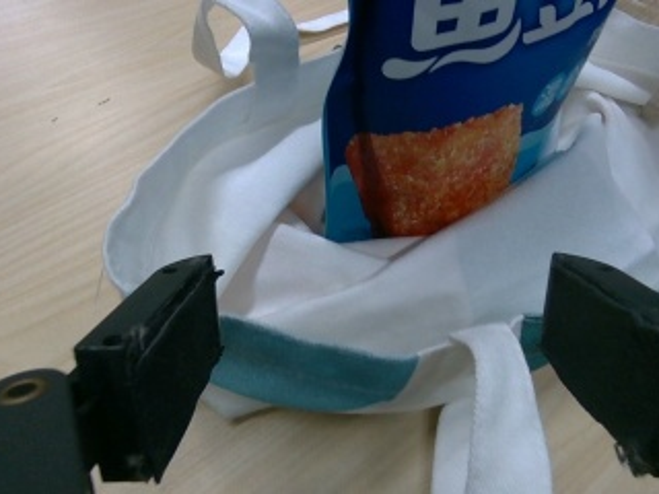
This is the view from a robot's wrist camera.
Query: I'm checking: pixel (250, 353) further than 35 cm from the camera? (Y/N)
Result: N
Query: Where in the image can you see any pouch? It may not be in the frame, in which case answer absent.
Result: (456, 103)
